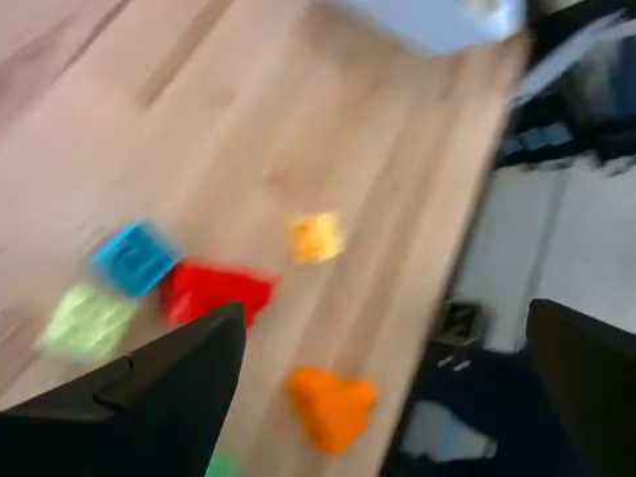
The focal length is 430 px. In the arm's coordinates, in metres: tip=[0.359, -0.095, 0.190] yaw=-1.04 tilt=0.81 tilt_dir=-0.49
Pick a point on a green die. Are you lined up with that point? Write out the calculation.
Green die: pixel (92, 318)
Spot straight below the gripper: (158, 285)
Offset right in the image ≈ -0.032 m
Offset up in the image ≈ -0.016 m
Image right, in the arm's axes = (cos(yaw), sin(yaw)) = (cos(-1.04), sin(-1.04)) = (0.506, -0.862)
Image up, in the arm's axes = (-sin(yaw), cos(yaw)) = (0.862, 0.506)
Move = offset right · image right + offset up · image up = -0.032 · (0.506, -0.862) + (-0.016) · (0.862, 0.506) = (-0.030, 0.019) m
Goal = tip + move = (0.359, -0.095) + (-0.030, 0.019) = (0.329, -0.076) m
Distance to move = √((-0.030)² + 0.019²) = 0.036 m
Lined up (within 0.02 m)? 0.036 ≥ 0.02, so no
